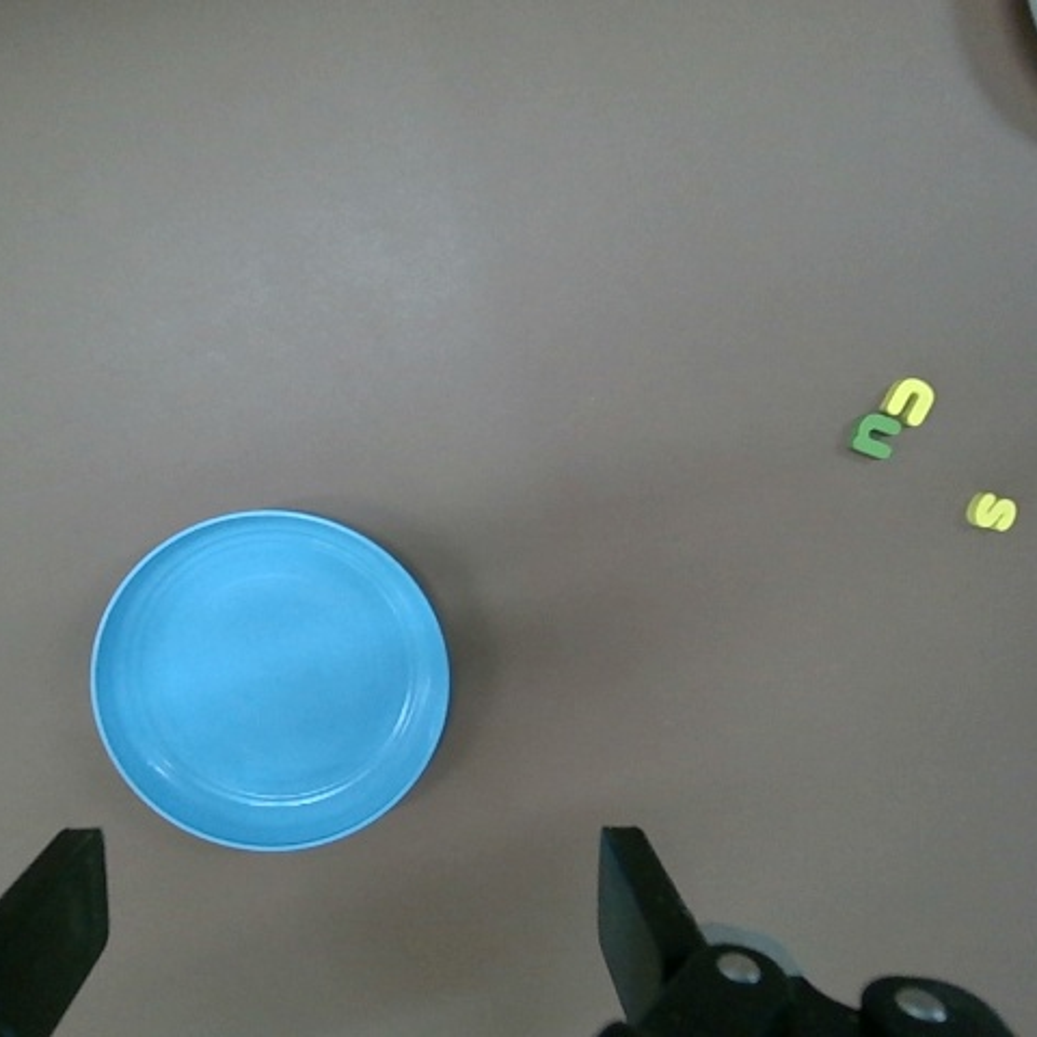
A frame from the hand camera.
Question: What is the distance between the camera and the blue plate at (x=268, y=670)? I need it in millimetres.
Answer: 481

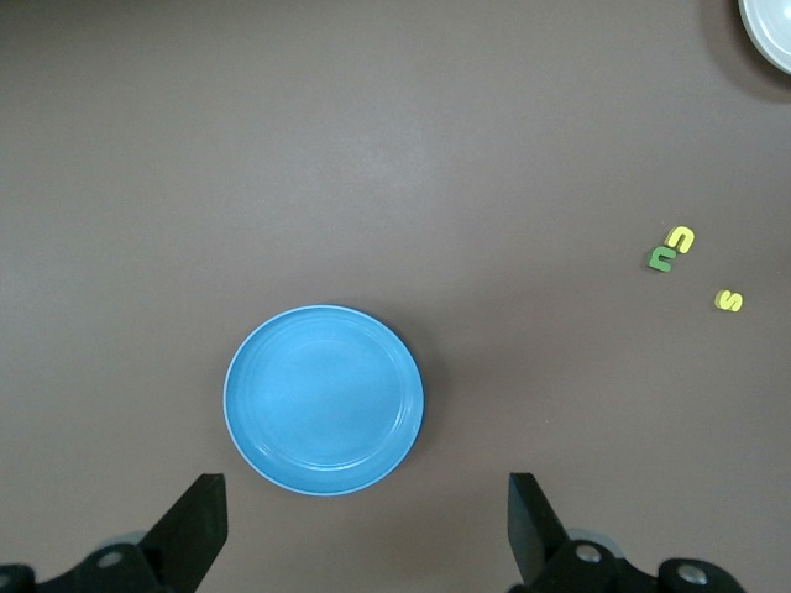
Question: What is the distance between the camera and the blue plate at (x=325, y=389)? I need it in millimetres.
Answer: 491

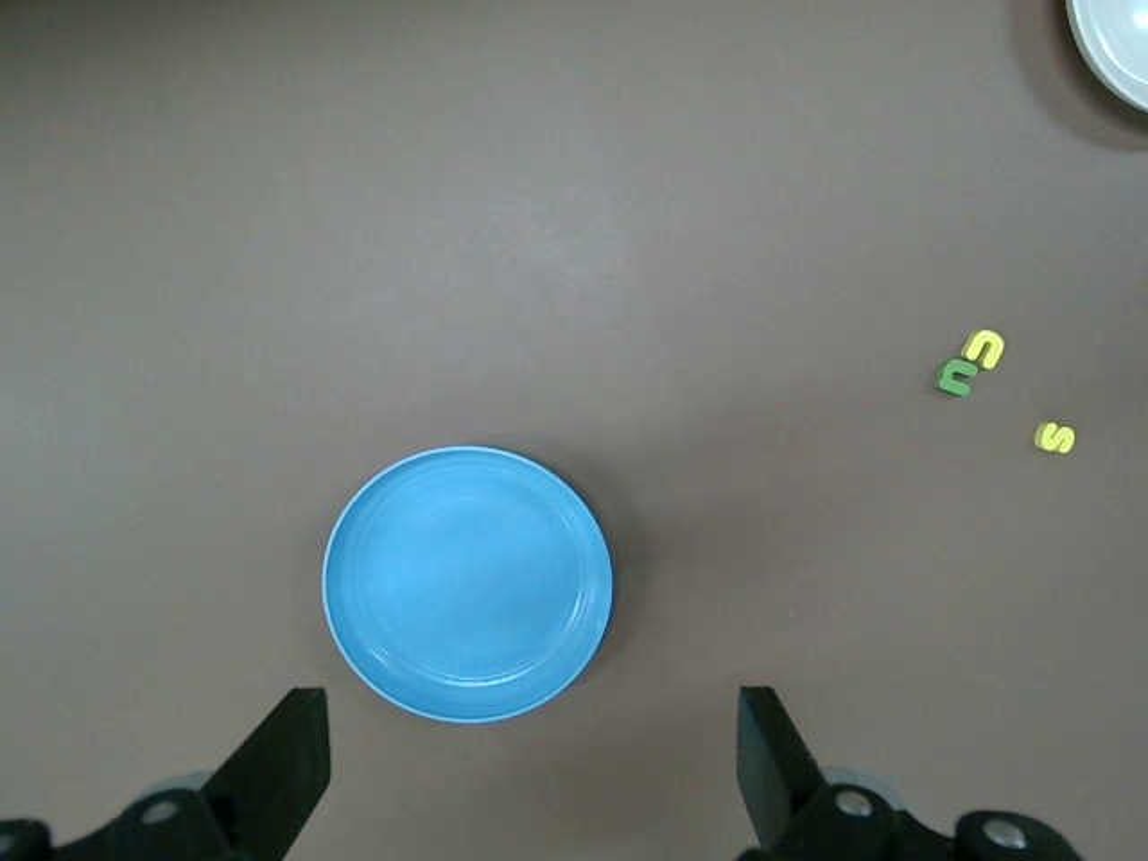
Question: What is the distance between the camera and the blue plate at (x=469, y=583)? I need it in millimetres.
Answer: 492

